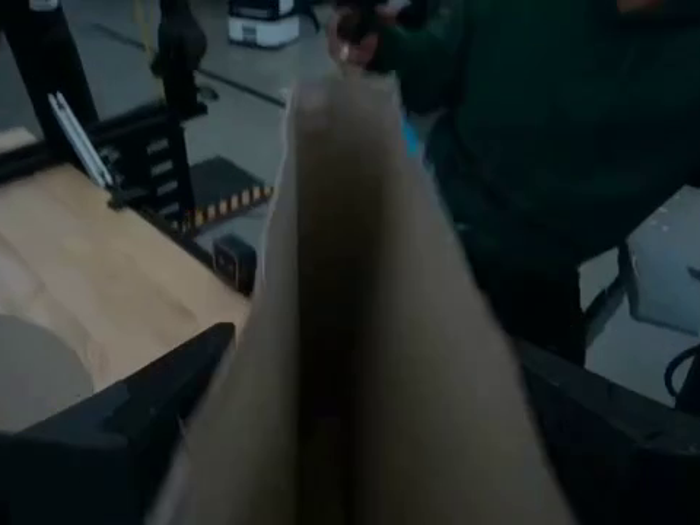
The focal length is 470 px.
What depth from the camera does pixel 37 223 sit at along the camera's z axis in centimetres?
63.4

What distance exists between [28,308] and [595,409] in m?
0.593

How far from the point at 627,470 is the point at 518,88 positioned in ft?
2.050

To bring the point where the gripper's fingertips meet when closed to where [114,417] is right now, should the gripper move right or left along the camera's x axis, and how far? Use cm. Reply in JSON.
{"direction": "left", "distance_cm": 3.4}

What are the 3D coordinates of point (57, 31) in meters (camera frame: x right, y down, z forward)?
(-0.444, -0.351, 0.683)

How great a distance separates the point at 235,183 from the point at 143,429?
2319mm

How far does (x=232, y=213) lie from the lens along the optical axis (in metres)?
2.053

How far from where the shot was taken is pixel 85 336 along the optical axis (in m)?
0.480

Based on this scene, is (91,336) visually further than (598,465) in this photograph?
Yes

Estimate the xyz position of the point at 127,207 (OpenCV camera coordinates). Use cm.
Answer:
(-33.1, -8.1, 67.9)

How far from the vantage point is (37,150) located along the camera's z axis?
76.8cm

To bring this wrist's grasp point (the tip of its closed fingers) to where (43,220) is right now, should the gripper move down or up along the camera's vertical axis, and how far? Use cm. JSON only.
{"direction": "up", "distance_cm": 8.0}

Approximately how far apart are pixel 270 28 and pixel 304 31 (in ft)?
1.853

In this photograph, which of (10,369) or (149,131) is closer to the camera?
(10,369)

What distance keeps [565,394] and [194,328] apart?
0.476 m

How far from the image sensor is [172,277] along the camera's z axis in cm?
56.5

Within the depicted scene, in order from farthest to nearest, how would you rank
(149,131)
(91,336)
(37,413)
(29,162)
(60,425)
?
1. (149,131)
2. (29,162)
3. (91,336)
4. (37,413)
5. (60,425)

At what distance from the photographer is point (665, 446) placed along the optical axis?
5.9cm

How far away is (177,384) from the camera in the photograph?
72 millimetres

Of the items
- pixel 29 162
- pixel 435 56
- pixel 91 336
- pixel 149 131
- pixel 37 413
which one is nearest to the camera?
pixel 37 413

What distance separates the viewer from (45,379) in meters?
0.432

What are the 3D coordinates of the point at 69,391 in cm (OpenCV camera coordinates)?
(-26.5, 12.2, 42.4)

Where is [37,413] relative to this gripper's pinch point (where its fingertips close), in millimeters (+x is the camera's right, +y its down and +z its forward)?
(-285, 116, 293)

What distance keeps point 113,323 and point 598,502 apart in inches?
20.57

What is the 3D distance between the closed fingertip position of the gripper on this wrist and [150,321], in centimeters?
45.5

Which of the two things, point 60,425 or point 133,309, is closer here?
point 60,425

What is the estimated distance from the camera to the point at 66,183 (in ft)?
2.380
